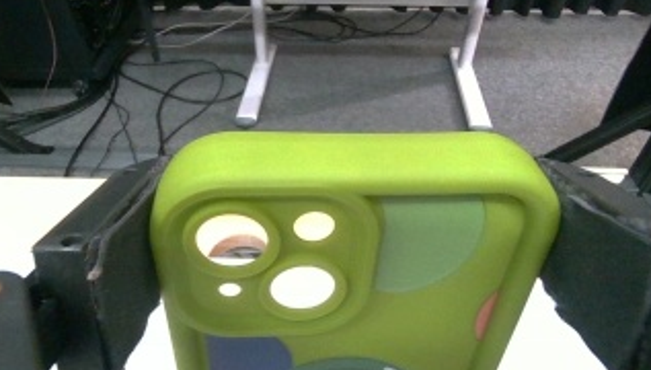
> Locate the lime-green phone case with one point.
(352, 274)
